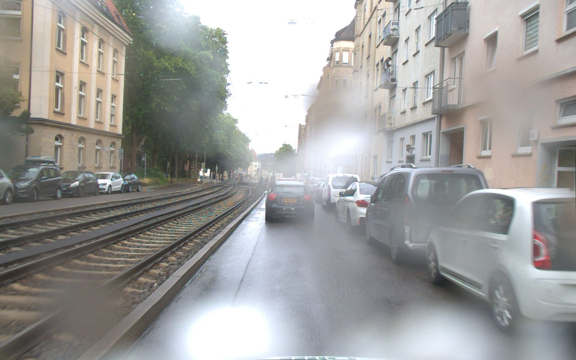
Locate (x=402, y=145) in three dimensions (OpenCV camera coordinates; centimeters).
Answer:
(654, -180, 2880)

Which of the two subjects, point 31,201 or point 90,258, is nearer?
point 90,258

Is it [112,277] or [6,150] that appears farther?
[6,150]

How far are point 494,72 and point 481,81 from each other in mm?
1046

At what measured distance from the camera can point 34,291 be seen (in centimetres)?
634

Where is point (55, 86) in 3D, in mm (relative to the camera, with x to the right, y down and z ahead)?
(-16925, -6113, 34478)

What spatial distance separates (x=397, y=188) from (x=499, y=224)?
141 inches

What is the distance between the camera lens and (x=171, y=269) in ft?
26.3

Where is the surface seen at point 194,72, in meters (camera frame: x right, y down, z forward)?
(-10.48, -10.66, 51.90)

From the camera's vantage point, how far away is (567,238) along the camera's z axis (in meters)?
4.74

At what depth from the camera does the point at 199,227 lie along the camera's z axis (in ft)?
49.5

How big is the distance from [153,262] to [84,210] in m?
11.1

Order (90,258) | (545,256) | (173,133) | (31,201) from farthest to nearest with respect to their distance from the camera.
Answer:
(173,133) > (31,201) > (90,258) > (545,256)

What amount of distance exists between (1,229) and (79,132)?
28559mm

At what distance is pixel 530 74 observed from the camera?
13.9 meters

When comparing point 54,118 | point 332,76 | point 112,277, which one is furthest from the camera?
point 332,76

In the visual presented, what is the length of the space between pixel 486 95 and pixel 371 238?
7562 millimetres

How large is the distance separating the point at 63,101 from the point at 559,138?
110 ft

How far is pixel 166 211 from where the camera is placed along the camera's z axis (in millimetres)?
18325

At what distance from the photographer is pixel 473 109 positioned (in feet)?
58.8

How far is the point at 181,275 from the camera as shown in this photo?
6.80 metres

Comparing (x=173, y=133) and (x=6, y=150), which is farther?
(x=173, y=133)

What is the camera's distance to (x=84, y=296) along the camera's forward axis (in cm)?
629
